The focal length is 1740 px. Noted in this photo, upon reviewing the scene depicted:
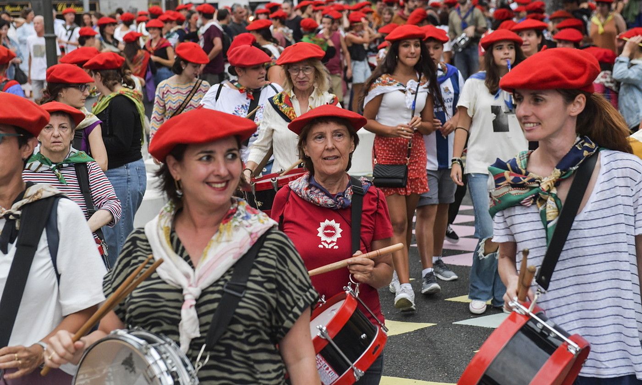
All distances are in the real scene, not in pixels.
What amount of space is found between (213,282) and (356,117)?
3338mm

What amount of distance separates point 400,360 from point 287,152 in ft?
8.11

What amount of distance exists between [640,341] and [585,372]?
0.26 metres

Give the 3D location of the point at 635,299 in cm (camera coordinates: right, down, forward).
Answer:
(122, 42, 676)

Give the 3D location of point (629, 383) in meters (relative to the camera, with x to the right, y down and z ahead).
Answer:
(1.19, 0.74, 6.73)

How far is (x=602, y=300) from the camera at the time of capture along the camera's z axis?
669 centimetres

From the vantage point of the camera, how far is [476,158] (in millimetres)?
14766

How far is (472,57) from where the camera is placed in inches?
1348

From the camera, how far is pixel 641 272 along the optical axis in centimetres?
688

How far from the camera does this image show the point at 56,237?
21.1 ft

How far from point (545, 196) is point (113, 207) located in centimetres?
433

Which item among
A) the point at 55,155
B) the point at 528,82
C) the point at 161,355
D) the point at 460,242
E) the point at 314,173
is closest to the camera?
the point at 161,355

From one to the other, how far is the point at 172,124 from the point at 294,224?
2.76 metres

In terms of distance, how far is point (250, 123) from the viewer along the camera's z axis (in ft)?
19.3

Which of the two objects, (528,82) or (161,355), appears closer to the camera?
(161,355)

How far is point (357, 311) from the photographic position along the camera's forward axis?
7590mm

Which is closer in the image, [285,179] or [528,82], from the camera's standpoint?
[528,82]

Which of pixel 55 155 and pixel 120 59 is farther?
pixel 120 59

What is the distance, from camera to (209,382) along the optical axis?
5.59 meters

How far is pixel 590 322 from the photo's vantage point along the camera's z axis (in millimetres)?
6715

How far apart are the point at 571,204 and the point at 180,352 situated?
6.59 ft

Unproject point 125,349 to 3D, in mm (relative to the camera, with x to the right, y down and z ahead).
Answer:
(-594, 478, 5293)

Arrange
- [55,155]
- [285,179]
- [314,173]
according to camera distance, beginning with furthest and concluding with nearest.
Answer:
[285,179] → [55,155] → [314,173]
